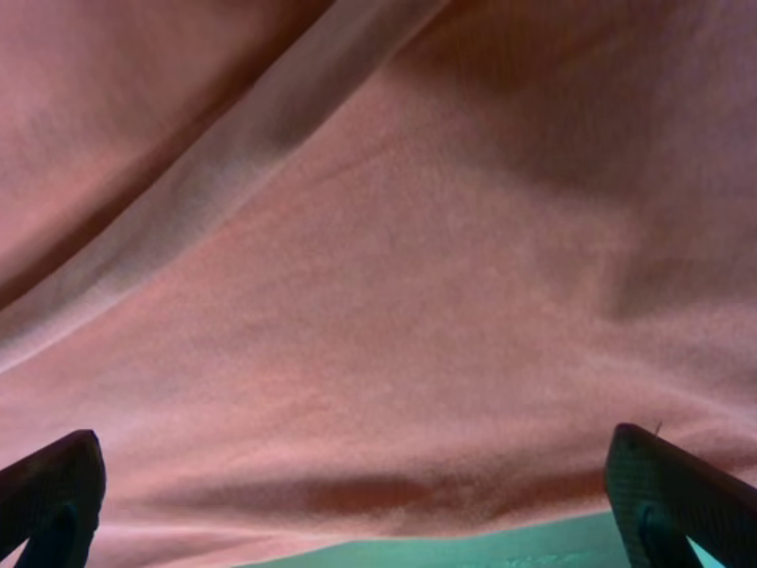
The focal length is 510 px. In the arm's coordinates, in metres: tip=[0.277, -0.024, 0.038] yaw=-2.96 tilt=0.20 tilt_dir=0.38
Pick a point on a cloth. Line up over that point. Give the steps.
Cloth: at (343, 245)
Going straight down, the gripper lands at: (387, 326)
Offset right in the image ≈ -0.013 m
Offset up in the image ≈ 0.023 m
Image right, in the arm's axes = (cos(yaw), sin(yaw)) = (cos(-2.96), sin(-2.96)) = (-0.984, -0.181)
Image up, in the arm's axes = (-sin(yaw), cos(yaw)) = (0.181, -0.984)
Move = offset right × image right + offset up × image up = -0.013 × (-0.984, -0.181) + 0.023 × (0.181, -0.984) = (0.017, -0.020) m
New position = tip + move = (0.277, -0.024) + (0.017, -0.020) = (0.294, -0.044) m
Length of the move = √(0.017² + (-0.020)²) = 0.026 m
Already lined up (within 0.02 m)? 0.026 ≥ 0.02, so no
